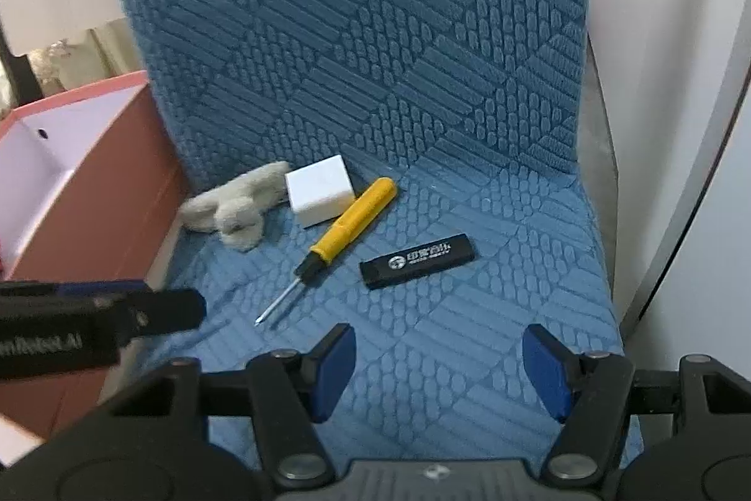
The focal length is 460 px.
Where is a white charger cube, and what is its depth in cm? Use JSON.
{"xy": [319, 191], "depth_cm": 37.2}
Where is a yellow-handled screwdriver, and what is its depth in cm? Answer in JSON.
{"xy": [381, 191], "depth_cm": 38.2}
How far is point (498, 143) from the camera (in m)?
0.379
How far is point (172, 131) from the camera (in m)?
0.354
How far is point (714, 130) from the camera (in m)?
0.318
